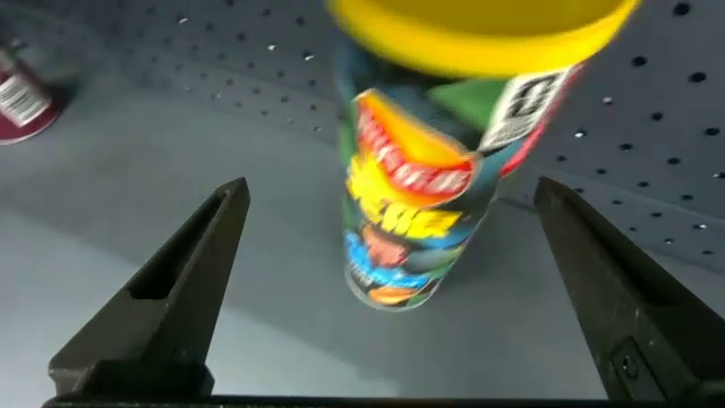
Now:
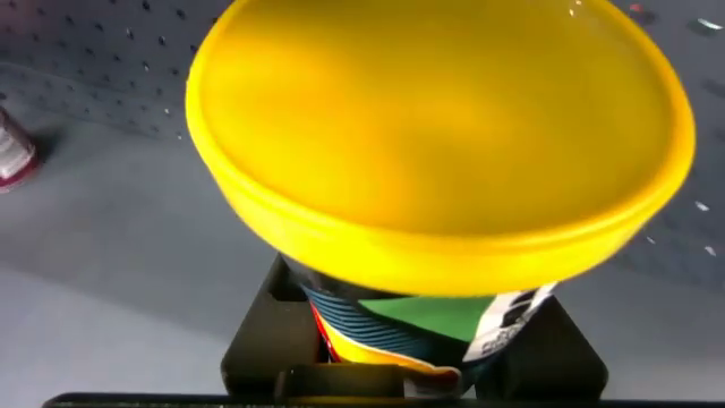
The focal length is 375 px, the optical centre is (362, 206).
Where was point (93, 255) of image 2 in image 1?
[101, 211]
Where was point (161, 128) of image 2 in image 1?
[177, 82]
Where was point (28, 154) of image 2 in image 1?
[44, 104]
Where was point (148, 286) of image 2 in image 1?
[153, 245]
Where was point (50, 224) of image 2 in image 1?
[63, 177]
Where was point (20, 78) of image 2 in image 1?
[37, 24]
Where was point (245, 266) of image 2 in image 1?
[250, 232]
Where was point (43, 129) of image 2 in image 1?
[61, 79]
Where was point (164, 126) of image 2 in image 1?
[180, 80]
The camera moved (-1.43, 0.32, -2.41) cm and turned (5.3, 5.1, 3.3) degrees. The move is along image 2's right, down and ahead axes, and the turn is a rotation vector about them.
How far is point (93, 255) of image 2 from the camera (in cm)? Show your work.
In image 1: (101, 211)
Lens distortion: small
With the camera's turn undone = (101, 211) rotated by (-5.3, -5.1, -3.3) degrees = (48, 265)
Parallax in x = 48 - 93 = -45 px
Pixels from centre = 48 - 362 = -314 px
Depth = (focal length * move right - pixels from centre * move ahead) / parallax = (375 * (-1.43) - (-314) * (-2.41)) / (-45) = (-536.25 - 756.74) / (-45) = -1292.99 / (-45) = 28.7 cm
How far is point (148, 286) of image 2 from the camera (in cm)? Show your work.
In image 1: (153, 245)
Lens distortion: small
With the camera's turn undone = (153, 245) rotated by (-5.3, -5.1, -3.3) degrees = (107, 298)
Parallax in x = 107 - 148 = -41 px
Pixels from centre = 107 - 362 = -255 px
Depth = (focal length * move right - pixels from centre * move ahead) / parallax = (375 * (-1.43) - (-255) * (-2.41)) / (-41) = (-536.25 - 614.55) / (-41) = -1150.8 / (-41) = 28.1 cm
